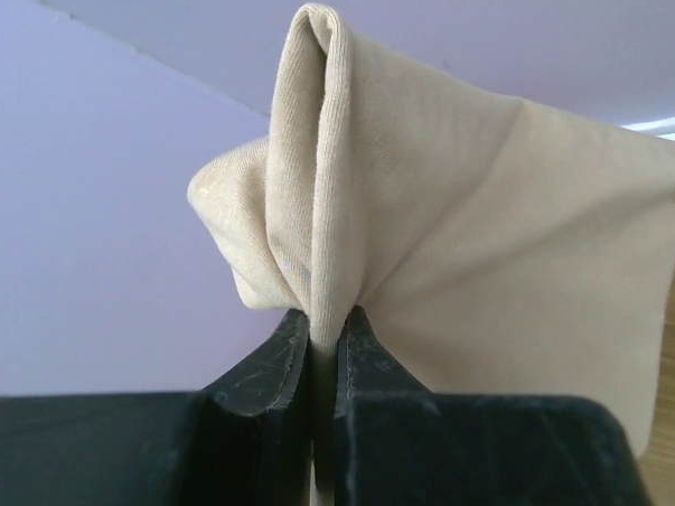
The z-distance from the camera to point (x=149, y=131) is 40 centimetres.
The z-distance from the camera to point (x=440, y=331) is 16 centimetres.
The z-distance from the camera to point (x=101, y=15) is 35 centimetres.
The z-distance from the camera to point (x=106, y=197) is 38 centimetres.
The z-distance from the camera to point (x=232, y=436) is 5 centimetres.
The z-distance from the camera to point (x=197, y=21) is 33 centimetres.
